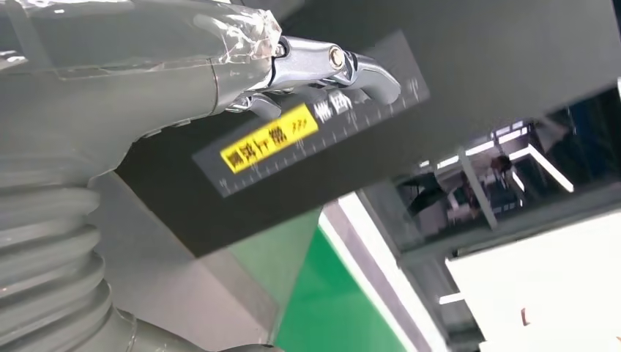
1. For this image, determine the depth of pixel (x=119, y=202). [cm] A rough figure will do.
27
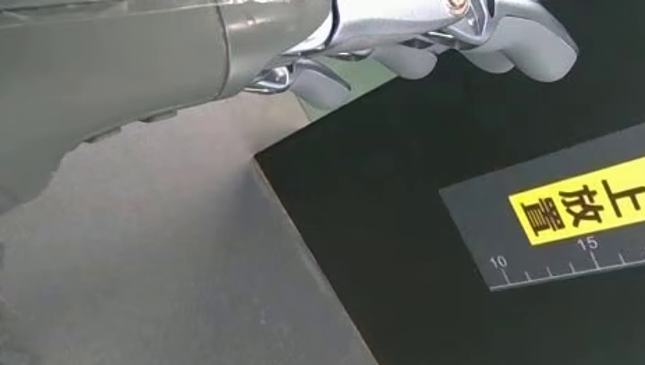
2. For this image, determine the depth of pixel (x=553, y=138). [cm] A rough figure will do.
17
